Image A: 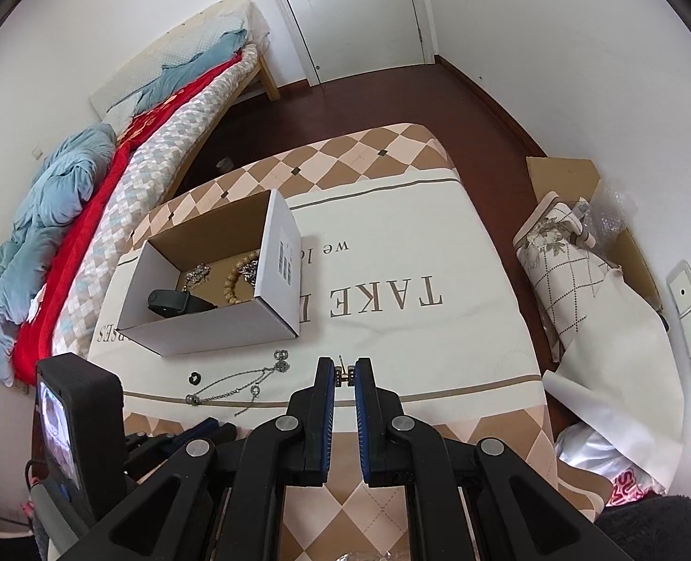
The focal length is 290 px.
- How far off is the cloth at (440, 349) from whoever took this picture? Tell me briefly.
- About 21.1 cm.
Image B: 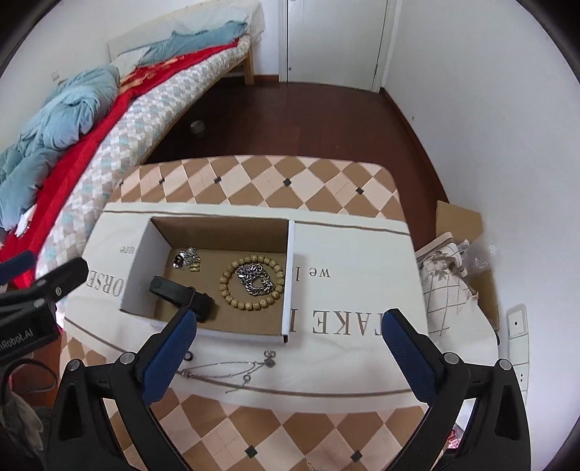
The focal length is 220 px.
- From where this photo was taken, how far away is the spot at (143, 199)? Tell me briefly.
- 34.7 cm from the camera.
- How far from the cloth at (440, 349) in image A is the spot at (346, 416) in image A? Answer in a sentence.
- The distance is about 8.8 cm.
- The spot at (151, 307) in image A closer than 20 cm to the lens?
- No
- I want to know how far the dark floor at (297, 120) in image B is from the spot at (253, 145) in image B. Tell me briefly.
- approx 39.3 cm
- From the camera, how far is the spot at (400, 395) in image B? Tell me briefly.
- Around 20.0 cm.
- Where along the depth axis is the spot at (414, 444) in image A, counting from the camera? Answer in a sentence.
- It's about 6.4 cm away.
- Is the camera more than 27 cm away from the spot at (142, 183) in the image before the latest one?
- Yes
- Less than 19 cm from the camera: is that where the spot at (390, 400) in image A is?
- Yes
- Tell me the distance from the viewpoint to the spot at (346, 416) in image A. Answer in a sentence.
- I'd estimate 20.2 cm.
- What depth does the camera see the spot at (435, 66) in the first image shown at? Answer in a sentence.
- It's roughly 159.0 cm from the lens.
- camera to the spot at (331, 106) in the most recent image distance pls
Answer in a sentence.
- The depth is 140.1 cm.
